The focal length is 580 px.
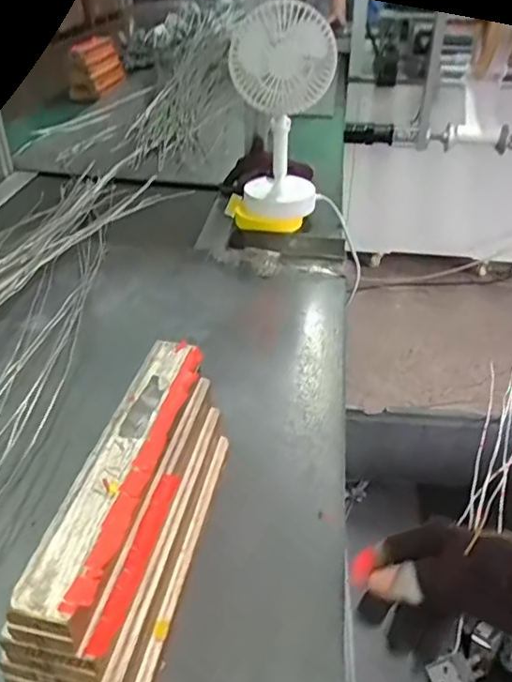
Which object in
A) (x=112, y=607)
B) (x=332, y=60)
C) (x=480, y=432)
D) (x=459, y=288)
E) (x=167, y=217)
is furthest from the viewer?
(x=459, y=288)

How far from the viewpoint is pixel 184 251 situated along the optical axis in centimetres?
91.7

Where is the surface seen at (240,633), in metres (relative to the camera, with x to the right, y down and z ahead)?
(-0.011, 0.212, 0.426)

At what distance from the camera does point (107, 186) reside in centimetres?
114.9

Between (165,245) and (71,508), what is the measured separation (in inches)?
25.29

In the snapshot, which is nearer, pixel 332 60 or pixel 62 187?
pixel 332 60

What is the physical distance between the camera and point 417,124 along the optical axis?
6.582 ft

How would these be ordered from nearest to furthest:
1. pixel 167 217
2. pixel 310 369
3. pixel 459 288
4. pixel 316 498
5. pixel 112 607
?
pixel 112 607
pixel 316 498
pixel 310 369
pixel 167 217
pixel 459 288

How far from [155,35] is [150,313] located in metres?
1.755

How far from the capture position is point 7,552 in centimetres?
48.0

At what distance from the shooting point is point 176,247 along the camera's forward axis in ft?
3.073

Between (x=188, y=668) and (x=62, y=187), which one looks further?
(x=62, y=187)

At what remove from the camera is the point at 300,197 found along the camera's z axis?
998 mm

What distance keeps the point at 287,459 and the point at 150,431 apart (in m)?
0.185

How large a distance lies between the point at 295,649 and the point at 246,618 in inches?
1.63

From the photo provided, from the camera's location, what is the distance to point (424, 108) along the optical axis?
202.8cm

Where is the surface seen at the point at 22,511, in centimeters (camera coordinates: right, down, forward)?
(-20.3, 14.8, 50.7)

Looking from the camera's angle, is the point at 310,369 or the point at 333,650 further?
the point at 310,369

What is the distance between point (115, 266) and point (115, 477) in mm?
558

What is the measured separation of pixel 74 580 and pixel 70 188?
916 mm

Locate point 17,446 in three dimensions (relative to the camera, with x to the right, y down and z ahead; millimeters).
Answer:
(-224, 98, 546)

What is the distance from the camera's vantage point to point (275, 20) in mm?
879

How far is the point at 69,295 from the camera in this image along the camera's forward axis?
2.568 ft
